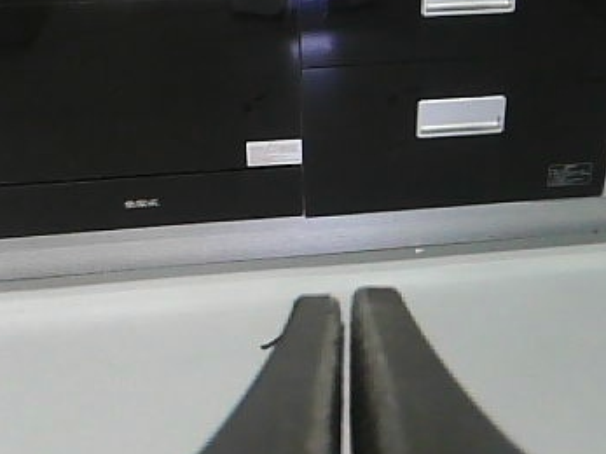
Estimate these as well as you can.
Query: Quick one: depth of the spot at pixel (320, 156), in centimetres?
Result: 156
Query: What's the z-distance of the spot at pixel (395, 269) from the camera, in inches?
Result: 66
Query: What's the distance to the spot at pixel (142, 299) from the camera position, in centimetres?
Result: 162
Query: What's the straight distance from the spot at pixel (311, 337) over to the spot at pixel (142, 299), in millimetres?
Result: 1550
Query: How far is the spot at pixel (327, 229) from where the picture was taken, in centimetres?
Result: 166
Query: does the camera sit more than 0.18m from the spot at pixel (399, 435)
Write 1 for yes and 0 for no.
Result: 0
